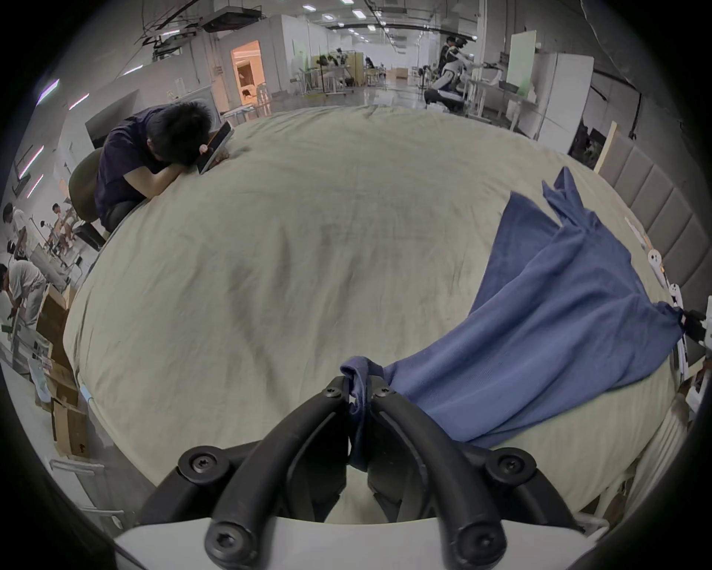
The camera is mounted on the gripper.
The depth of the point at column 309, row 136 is 0.430 metres.
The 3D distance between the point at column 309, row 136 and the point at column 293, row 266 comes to 0.424 metres.
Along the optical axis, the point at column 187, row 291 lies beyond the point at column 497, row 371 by 0.057 metres.
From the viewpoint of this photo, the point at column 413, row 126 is 0.468 metres away.
